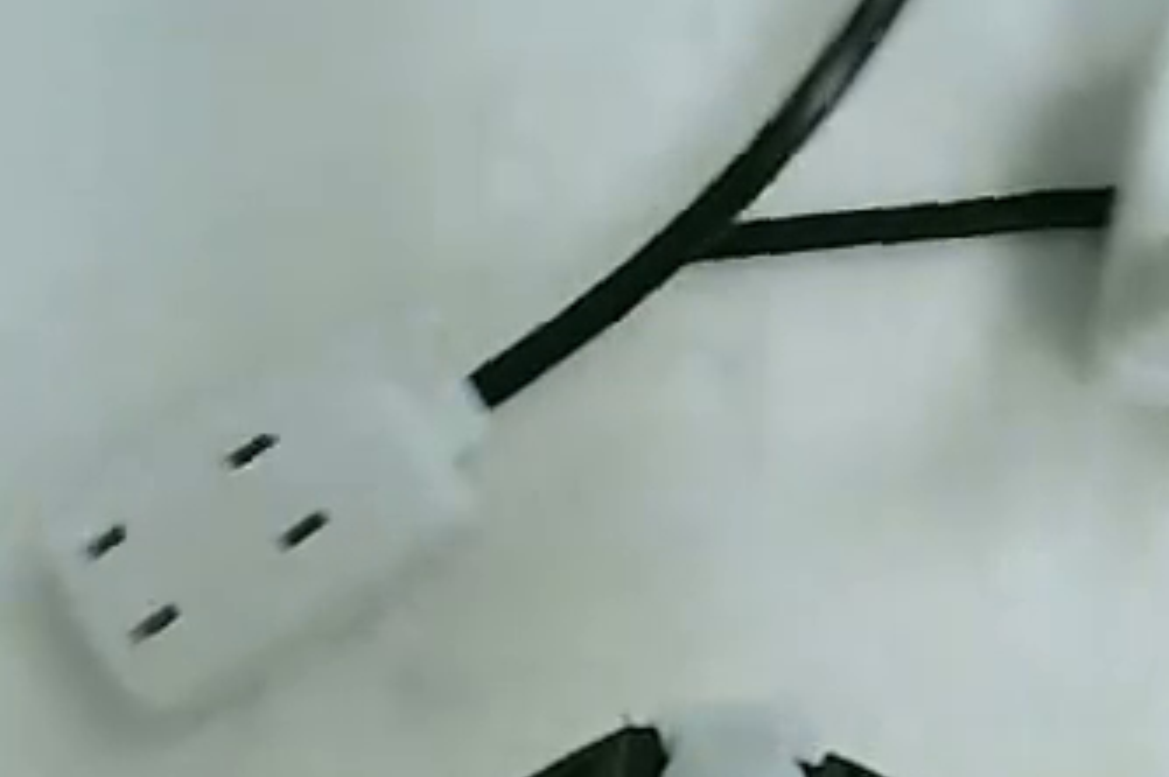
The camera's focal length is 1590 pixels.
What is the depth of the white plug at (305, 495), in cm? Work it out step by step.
True size ≈ 6.1 cm
Edge pixels: (81, 624), (470, 402)
Size in the image = √((470 - 81)² + (624 - 402)²) = 448 px
Depth = focal length · true size / size in the image = 1590 · 6.1 / 448 = 21.6 cm
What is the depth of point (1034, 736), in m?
0.201
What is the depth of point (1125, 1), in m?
0.208
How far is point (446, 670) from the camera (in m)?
0.212
